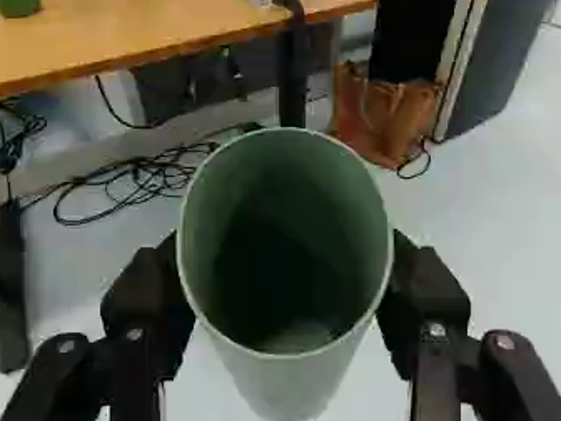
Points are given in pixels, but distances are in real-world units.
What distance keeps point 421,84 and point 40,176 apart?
1318 millimetres

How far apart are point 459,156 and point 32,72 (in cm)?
134.9

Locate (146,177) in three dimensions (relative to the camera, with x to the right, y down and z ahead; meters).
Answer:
(-0.478, -0.119, 1.424)

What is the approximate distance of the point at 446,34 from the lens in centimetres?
126.0

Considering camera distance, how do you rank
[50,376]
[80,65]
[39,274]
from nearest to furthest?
[50,376], [80,65], [39,274]

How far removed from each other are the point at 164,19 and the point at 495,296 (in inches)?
40.86

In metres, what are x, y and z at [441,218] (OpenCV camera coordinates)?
(0.505, 0.021, 1.258)

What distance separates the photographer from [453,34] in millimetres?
1233

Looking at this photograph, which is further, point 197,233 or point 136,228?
point 136,228

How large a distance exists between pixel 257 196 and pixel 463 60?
134.4 centimetres

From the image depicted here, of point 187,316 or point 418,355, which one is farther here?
point 187,316

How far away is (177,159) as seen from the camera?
1.49 metres

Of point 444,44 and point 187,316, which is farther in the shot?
point 444,44

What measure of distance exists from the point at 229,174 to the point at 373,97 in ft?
4.06

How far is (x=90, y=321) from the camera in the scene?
106.5 centimetres

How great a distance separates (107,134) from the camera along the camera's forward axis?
1.41 meters

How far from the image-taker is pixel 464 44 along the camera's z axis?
123.3cm

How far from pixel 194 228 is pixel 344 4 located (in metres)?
0.77

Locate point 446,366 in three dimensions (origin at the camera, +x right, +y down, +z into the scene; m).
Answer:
(0.047, 0.043, 0.118)

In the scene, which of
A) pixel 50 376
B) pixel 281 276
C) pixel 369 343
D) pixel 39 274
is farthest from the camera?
pixel 39 274

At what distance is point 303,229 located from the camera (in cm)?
19.5

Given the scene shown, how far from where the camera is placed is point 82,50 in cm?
63.1

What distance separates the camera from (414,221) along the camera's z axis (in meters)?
1.25
